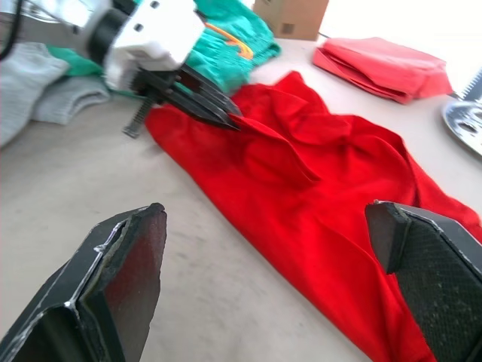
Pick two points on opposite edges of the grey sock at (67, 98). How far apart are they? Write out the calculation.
True size ≈ 7.8 cm
Opposite edges: (32, 118), (101, 80)
Size in pixels = √((101 - 32)² + (118 - 80)²) = 79 px
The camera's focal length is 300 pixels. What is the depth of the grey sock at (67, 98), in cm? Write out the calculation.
Distance from the camera = focal length · true size / size in pixels = 300 · 7.8 / 79 = 29.6 cm
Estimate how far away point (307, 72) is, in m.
0.47
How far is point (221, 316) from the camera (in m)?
0.18
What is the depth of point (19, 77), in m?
0.26
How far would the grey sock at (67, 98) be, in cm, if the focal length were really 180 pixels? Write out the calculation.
Distance from the camera = focal length · true size / size in pixels = 180 · 7.8 / 79 = 17.8 cm
